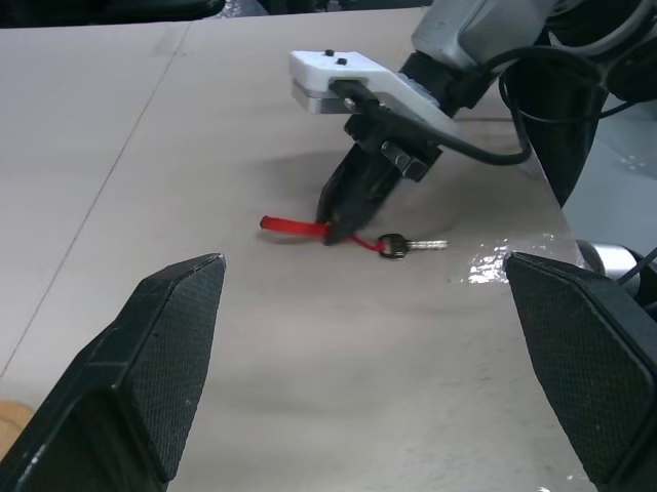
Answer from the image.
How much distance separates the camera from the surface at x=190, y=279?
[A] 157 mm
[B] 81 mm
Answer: [B] 81 mm
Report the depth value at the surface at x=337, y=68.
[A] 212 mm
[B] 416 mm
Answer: [A] 212 mm
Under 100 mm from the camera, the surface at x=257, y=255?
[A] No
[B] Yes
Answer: [A] No
